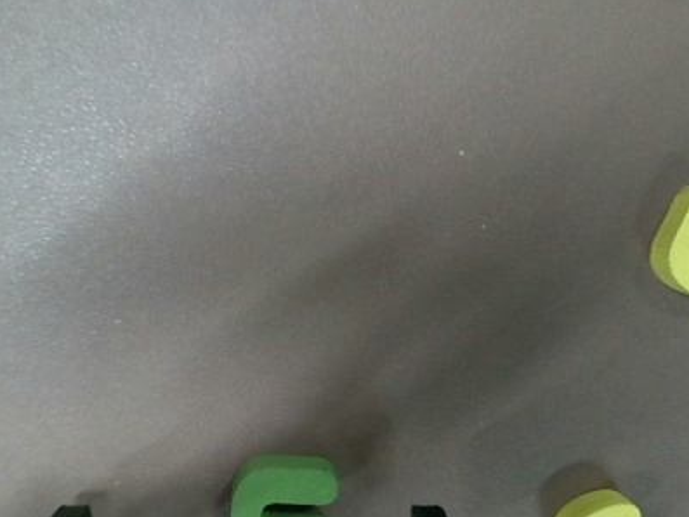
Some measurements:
Query: how far is point (85, 507) from point (165, 392) in real life
Report lengths in centimetres. A rough figure will do.
Result: 3 centimeters
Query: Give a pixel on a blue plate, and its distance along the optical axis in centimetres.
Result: I'd need a view that shows the blue plate, and this one doesn't.
